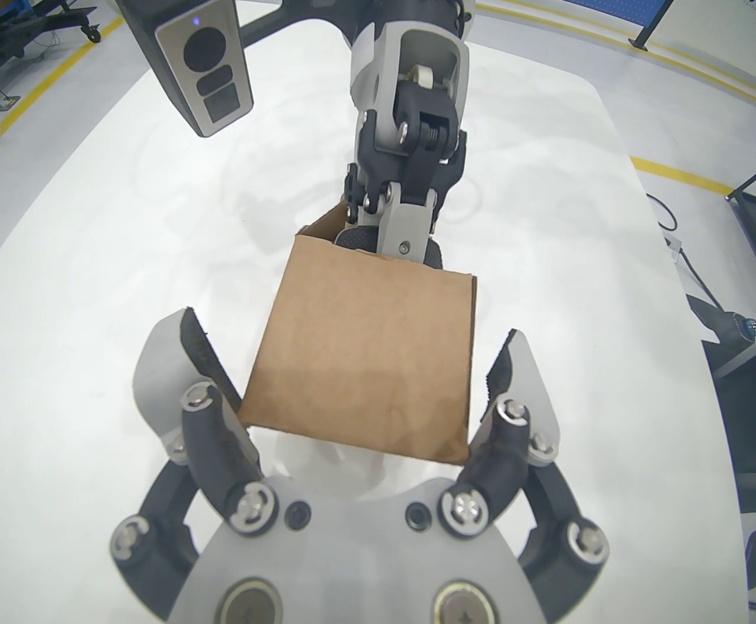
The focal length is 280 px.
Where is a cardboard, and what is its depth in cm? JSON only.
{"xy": [366, 351], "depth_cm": 10.9}
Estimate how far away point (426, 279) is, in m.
0.12
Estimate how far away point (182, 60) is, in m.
0.10
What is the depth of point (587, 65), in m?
1.72
